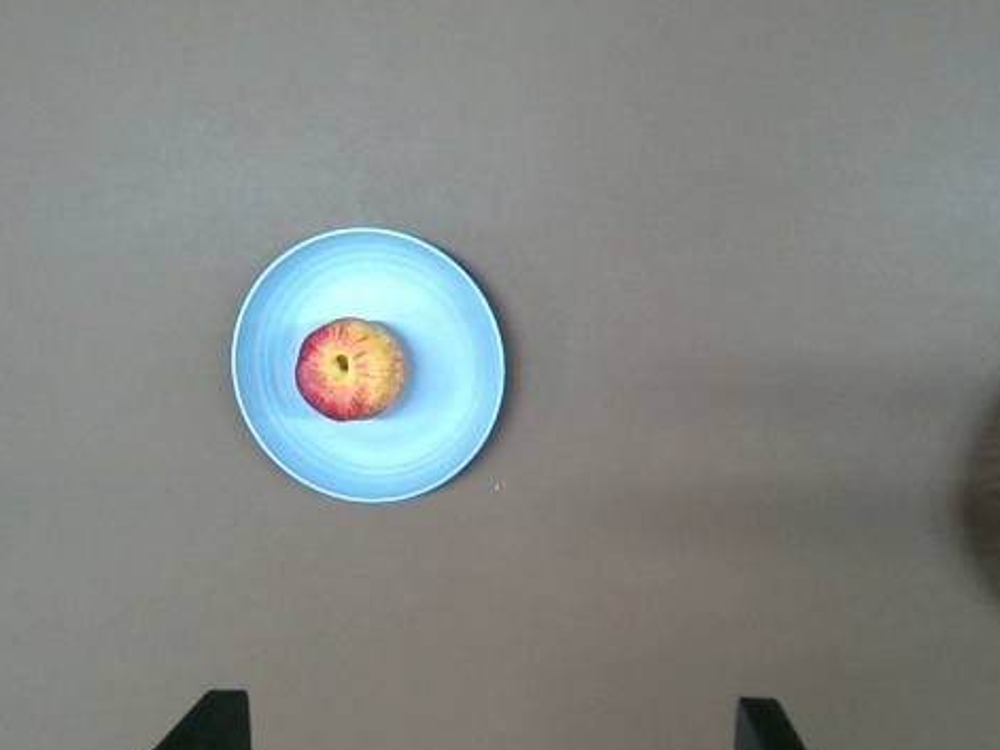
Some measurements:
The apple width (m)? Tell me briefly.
0.072 metres
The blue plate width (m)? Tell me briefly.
0.199 metres
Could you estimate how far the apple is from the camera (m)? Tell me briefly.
Around 0.555 metres.
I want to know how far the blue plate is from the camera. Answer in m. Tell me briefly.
About 0.602 metres.
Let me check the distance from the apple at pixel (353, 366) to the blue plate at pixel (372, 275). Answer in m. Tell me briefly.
Looks like 0.085 metres.
